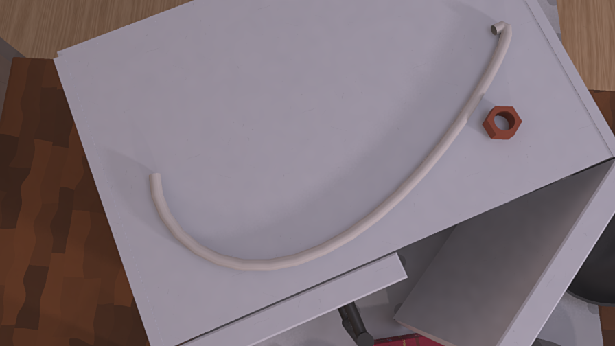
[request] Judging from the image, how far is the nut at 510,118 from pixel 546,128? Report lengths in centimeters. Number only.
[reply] 2.1
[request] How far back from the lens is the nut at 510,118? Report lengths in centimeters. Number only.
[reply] 27.4
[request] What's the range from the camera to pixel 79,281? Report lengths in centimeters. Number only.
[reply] 55.7
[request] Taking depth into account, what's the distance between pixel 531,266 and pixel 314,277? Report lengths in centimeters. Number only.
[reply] 12.2
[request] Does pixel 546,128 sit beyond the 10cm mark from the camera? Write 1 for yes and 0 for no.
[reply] 1
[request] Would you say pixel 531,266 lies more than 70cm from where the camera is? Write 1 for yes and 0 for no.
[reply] 0
